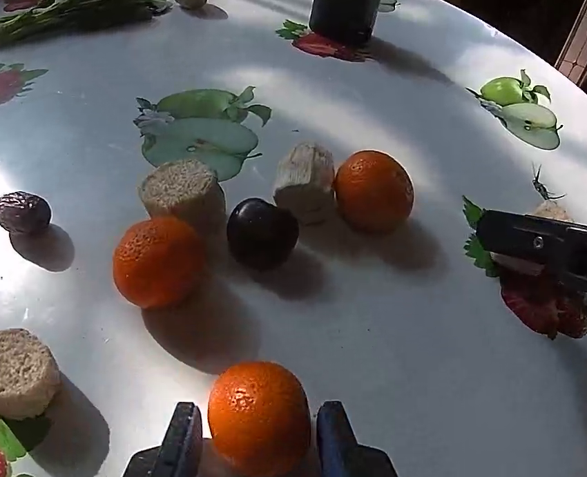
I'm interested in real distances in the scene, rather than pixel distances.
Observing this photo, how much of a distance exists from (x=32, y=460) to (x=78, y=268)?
0.076 m

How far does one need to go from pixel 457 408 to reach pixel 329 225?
0.306 ft

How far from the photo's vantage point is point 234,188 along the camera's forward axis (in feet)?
0.632

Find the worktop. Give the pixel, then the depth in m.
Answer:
(399, 323), 0.159 m

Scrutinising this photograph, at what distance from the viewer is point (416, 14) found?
16.72 inches

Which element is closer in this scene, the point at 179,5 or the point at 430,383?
the point at 430,383

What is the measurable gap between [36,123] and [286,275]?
0.174 m

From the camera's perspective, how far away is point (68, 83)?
24.3 centimetres

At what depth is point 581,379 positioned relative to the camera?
0.507 feet

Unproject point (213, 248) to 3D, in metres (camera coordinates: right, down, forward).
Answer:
(-0.032, 0.004, 0.167)

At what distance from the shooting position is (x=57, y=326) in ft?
0.435

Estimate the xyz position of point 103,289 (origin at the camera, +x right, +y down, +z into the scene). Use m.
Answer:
(-0.071, 0.018, 0.146)

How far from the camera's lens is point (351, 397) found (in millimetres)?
135

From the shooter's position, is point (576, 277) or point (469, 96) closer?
point (576, 277)

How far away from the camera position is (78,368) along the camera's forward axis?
4.89 inches

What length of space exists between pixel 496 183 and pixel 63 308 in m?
0.239

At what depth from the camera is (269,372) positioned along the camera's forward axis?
0.109 meters

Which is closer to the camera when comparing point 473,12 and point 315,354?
point 315,354
